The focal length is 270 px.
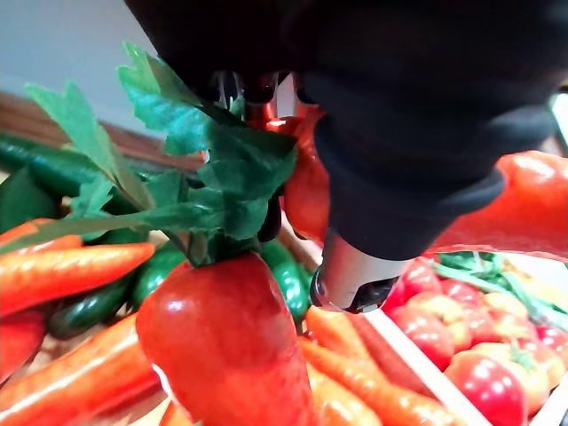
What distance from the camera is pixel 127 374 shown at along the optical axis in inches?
5.10

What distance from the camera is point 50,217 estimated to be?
226mm

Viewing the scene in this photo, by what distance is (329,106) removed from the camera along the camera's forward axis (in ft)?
0.201

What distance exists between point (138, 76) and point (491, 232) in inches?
5.30

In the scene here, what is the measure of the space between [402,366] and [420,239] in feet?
0.574

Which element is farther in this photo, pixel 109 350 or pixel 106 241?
pixel 106 241

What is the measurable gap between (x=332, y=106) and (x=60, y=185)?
284 mm

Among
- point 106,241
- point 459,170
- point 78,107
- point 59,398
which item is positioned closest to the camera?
point 459,170

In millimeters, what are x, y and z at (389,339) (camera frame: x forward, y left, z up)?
(215, -78, -95)

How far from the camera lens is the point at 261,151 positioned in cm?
9.1

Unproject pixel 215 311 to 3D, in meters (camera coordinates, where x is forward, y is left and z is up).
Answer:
(0.100, 0.028, -0.034)

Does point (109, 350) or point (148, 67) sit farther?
point (109, 350)

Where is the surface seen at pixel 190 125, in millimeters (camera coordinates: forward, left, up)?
(95, 36, 34)

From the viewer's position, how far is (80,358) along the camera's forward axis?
0.129 metres

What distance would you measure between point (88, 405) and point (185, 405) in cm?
5.1

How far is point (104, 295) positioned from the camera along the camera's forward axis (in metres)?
0.184

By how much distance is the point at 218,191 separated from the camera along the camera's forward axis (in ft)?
0.300

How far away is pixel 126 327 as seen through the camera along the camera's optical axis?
0.142 metres

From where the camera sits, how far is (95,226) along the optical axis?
78 mm

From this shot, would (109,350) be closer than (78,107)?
No

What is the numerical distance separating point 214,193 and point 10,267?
141mm

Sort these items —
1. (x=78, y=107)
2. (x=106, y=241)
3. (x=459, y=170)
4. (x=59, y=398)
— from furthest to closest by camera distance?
1. (x=106, y=241)
2. (x=59, y=398)
3. (x=78, y=107)
4. (x=459, y=170)
